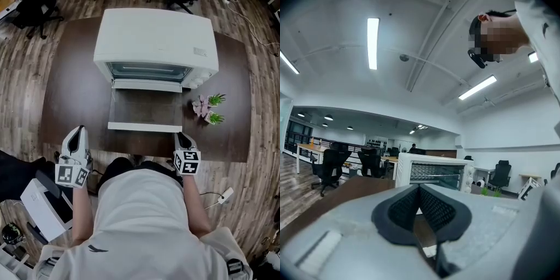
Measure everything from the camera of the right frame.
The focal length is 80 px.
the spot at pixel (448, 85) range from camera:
91.9 in
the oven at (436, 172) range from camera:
23.6 in
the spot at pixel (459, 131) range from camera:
138.5 in
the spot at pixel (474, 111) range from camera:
118.5 in
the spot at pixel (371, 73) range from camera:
76.4 in
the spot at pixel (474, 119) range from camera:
121.0 in
